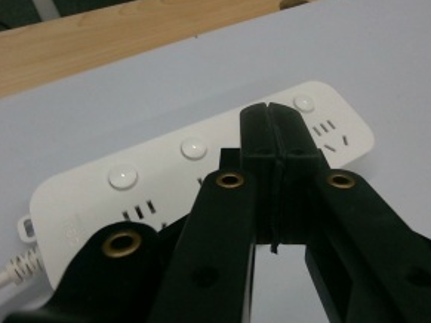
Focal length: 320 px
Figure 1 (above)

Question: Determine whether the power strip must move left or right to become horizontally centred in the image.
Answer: right

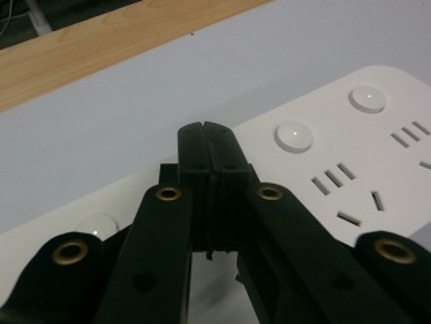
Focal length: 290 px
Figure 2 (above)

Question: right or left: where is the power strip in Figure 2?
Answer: right

